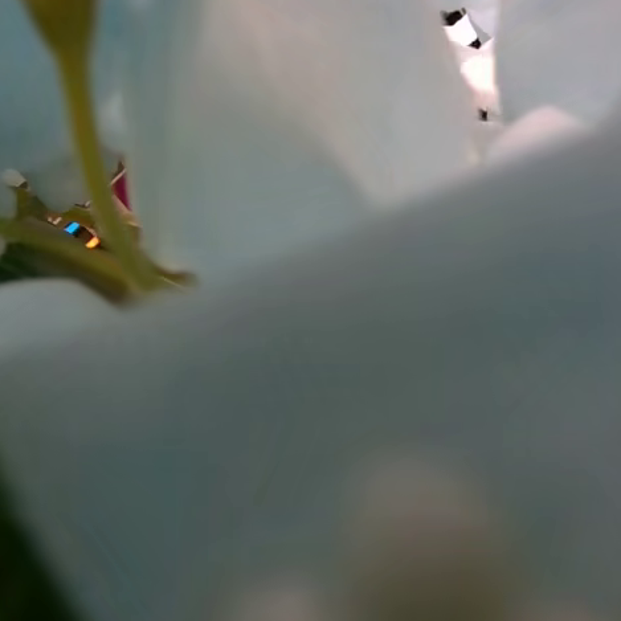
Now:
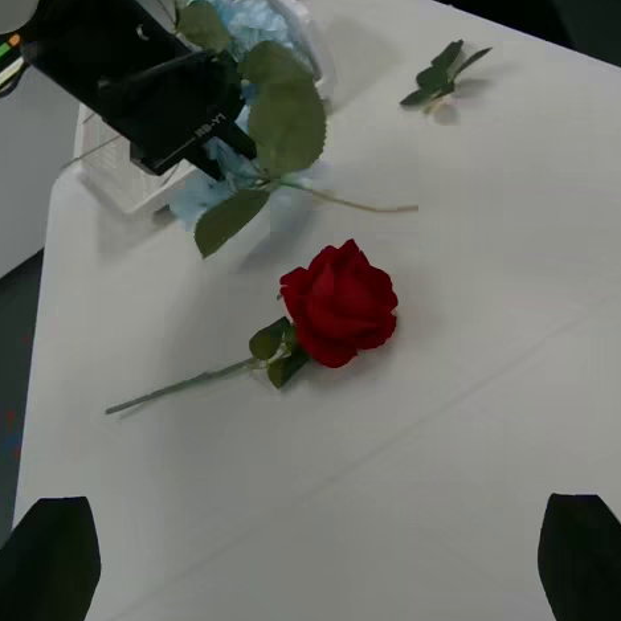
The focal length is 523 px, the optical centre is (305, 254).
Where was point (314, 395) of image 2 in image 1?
out of view
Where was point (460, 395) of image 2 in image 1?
out of view
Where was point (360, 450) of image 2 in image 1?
out of view
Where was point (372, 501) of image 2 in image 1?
out of view
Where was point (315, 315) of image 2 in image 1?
out of view
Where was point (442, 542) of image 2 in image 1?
out of view
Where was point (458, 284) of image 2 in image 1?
out of view
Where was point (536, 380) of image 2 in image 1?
out of view
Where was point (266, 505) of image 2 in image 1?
out of view
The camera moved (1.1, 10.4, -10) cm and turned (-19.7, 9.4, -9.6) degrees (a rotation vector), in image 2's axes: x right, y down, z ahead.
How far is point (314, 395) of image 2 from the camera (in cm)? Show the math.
Same point in image 1: out of view, so can't triangulate
Depth by eye ≈ 42.1 cm
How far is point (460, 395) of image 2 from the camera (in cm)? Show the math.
Same point in image 1: out of view, so can't triangulate
Depth by eye ≈ 36.1 cm
